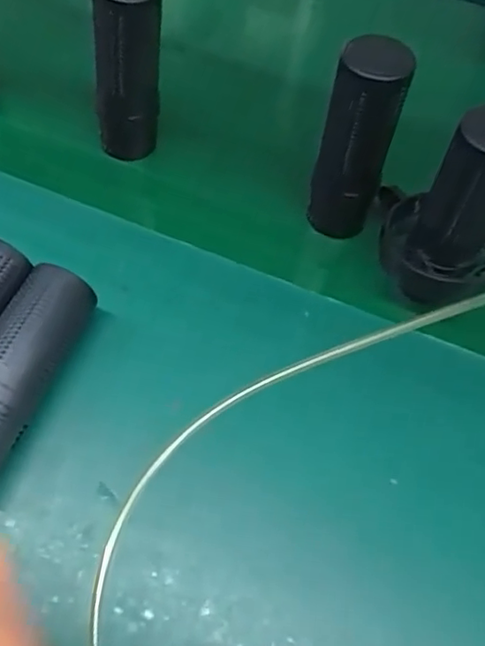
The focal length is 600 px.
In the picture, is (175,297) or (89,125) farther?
(89,125)

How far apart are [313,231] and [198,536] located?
29.4cm

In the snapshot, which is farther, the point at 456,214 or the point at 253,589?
the point at 456,214

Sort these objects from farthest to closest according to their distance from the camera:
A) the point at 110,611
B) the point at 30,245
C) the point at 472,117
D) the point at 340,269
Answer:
the point at 340,269
the point at 30,245
the point at 472,117
the point at 110,611

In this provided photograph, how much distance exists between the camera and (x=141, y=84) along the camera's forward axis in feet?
1.740

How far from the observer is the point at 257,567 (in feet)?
1.325

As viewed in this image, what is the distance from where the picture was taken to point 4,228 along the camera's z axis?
1.685 ft

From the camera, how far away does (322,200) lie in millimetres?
529

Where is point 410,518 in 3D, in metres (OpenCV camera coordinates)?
(0.120, 0.140, 0.433)

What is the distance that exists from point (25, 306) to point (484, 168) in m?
0.331

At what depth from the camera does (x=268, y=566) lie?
0.405 metres

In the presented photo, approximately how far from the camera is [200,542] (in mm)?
408

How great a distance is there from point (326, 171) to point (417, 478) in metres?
0.257

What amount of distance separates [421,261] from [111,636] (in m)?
0.354

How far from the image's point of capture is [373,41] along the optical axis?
0.446 metres

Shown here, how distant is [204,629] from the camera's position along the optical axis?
0.379m

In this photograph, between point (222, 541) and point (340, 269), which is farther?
point (340, 269)

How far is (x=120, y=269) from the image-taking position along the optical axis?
0.508m

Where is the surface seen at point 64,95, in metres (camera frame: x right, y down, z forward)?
(-0.196, -0.251, 0.657)

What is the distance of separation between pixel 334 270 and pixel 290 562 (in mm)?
275

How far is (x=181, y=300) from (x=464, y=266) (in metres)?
0.230

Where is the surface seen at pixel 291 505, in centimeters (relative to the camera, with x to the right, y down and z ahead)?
(3.4, 12.8, 42.2)

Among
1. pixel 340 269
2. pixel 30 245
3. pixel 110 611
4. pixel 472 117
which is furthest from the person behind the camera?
pixel 340 269
